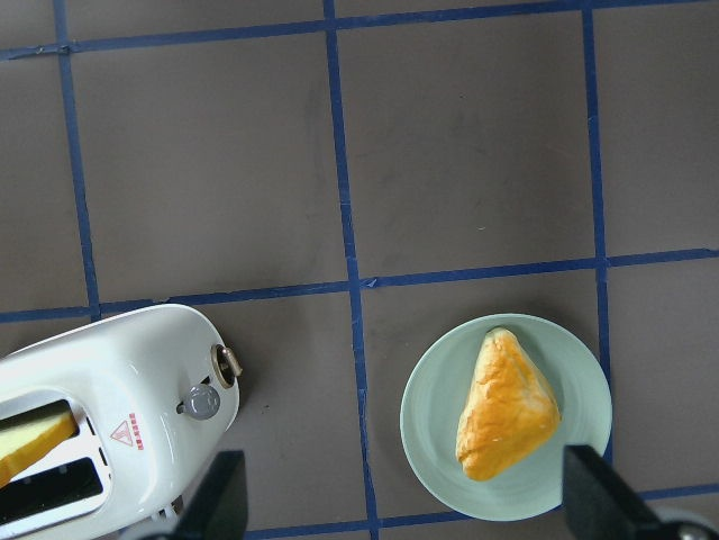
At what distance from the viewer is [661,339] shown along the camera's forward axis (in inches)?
19.99

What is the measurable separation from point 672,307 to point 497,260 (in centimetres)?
17.8

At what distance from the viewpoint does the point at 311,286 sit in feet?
1.631

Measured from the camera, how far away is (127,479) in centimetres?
34.2

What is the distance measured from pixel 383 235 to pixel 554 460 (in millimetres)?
275

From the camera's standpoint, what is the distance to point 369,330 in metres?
0.502

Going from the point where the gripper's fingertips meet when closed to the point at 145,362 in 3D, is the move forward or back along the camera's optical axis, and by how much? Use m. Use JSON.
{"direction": "forward", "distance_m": 0.194}

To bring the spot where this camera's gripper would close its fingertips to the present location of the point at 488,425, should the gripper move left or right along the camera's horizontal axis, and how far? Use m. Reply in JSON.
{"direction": "right", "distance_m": 0.101}

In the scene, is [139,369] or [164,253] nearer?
[139,369]

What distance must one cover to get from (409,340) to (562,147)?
0.231 metres

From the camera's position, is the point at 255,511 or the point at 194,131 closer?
the point at 194,131

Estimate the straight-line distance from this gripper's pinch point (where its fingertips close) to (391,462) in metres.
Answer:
0.378

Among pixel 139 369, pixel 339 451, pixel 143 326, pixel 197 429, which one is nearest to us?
pixel 139 369

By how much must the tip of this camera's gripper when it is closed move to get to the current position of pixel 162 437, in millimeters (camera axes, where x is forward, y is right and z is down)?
(183, -143, 52)

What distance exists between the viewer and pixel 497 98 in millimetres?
485

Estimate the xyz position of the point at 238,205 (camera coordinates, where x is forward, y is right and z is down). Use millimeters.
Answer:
(489, -115, -61)

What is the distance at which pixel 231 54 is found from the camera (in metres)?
0.476

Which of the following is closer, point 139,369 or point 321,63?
point 139,369

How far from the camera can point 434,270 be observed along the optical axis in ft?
1.634

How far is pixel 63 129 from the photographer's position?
1.569 ft

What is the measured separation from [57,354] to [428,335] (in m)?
0.309

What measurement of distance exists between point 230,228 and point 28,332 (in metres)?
0.216

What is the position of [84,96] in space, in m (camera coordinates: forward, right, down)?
(0.476, -0.253, -0.159)

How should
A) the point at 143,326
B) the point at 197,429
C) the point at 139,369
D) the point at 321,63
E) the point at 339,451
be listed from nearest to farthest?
the point at 139,369
the point at 197,429
the point at 143,326
the point at 321,63
the point at 339,451

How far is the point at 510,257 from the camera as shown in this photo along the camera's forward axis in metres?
0.498

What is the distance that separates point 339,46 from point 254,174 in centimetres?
14.1

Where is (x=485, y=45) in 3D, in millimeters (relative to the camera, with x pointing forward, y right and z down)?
(480, 114, -206)
